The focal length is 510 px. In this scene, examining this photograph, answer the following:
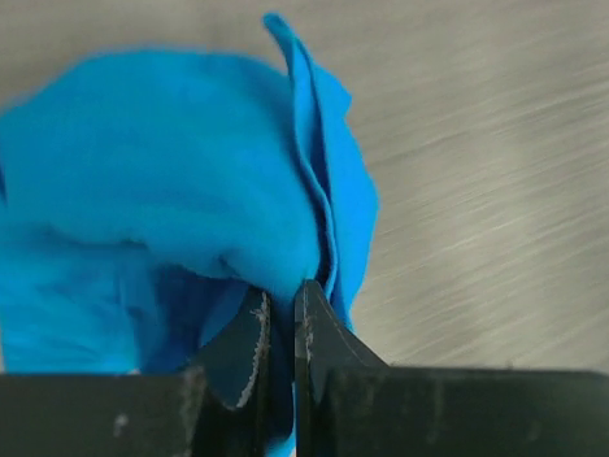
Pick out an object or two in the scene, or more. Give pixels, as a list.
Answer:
- turquoise t-shirt [144, 208]

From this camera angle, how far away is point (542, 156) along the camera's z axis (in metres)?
0.44

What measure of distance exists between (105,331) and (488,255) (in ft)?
1.02

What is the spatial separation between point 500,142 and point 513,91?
43 millimetres

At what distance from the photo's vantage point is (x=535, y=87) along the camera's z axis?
0.42 meters

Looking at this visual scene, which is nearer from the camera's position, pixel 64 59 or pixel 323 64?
pixel 64 59

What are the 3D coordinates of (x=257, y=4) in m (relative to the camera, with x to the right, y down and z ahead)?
(-0.031, -0.147, 0.332)

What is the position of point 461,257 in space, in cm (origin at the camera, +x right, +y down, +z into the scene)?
(12.7, 2.4, 41.4)

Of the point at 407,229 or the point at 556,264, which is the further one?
the point at 556,264

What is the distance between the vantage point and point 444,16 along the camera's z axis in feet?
1.26

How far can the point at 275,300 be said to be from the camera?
0.13m

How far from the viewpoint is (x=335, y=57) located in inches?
14.02

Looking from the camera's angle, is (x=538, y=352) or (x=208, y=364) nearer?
(x=208, y=364)

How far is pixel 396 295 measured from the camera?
0.40m

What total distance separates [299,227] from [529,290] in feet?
1.18

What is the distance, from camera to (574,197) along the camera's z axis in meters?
0.45

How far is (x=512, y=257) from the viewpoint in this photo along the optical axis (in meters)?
0.43
